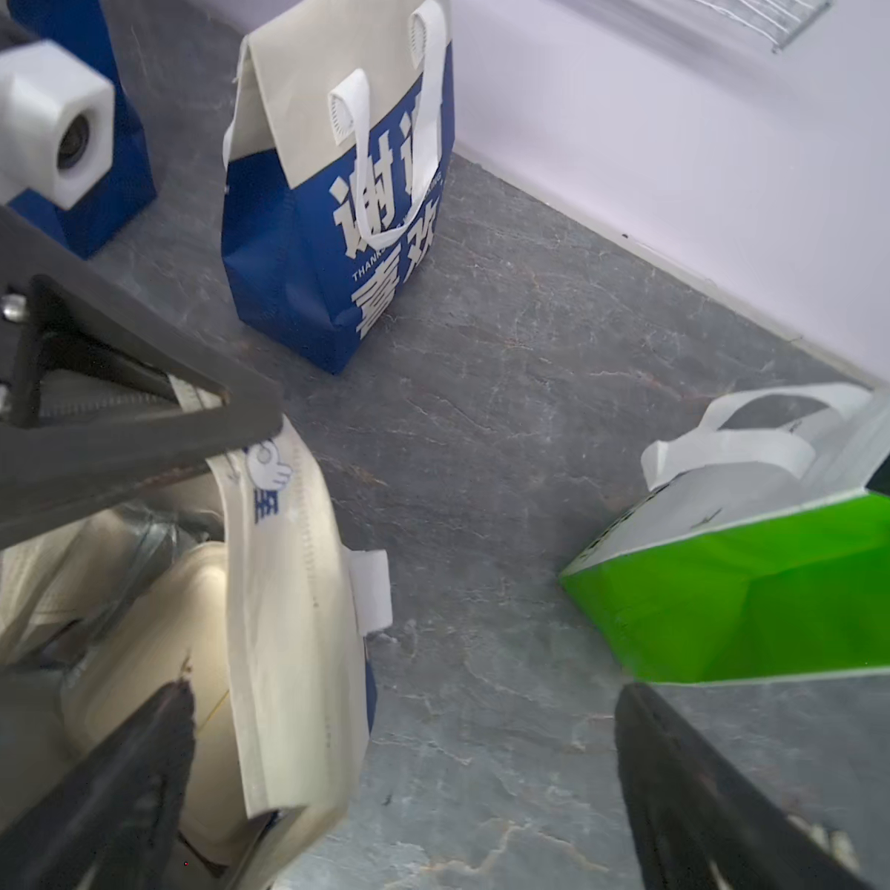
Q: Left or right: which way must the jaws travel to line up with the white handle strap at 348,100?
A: left
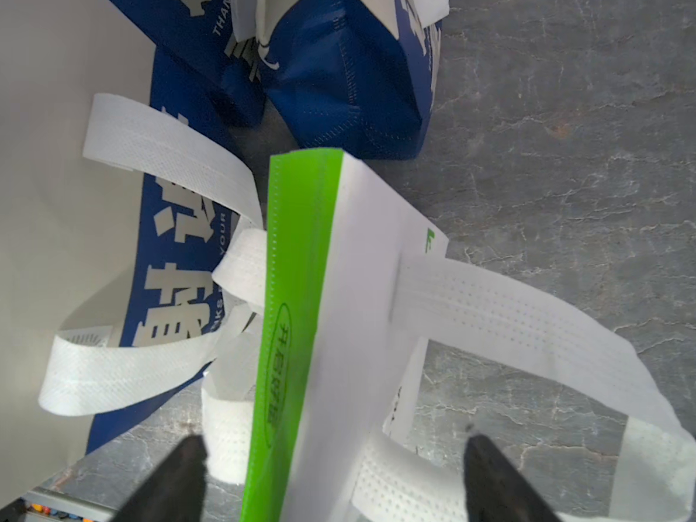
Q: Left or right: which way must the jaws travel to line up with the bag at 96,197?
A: left
